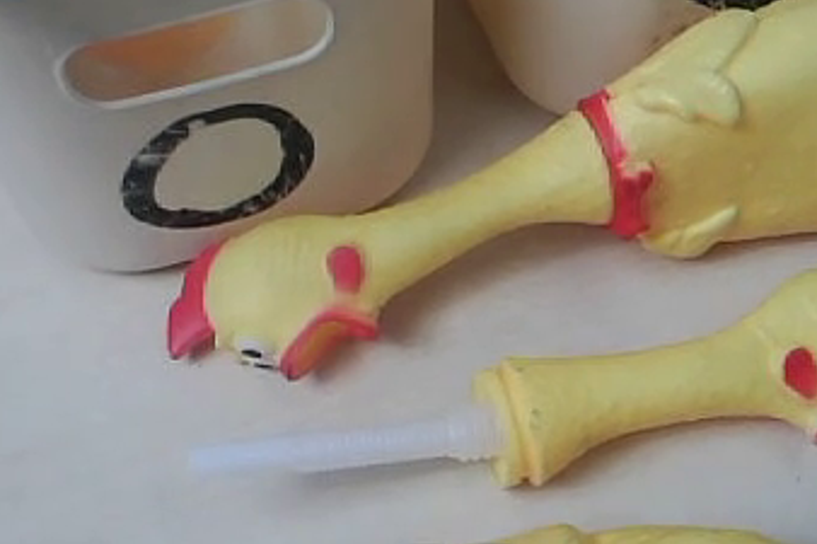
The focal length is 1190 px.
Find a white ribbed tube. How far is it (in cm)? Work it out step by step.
Location: (465, 436)
Edges: (189, 454), (502, 430)
Size in the image = √((502 − 189)² + (454 − 430)²) = 314 px
Actual size ≈ 9.7 cm
Distance = focal length × actual size ÷ size in the image = 1190 × 9.7 ÷ 314 = 36.8 cm
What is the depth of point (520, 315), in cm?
41.6
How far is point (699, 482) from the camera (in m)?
0.377
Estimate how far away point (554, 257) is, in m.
0.430
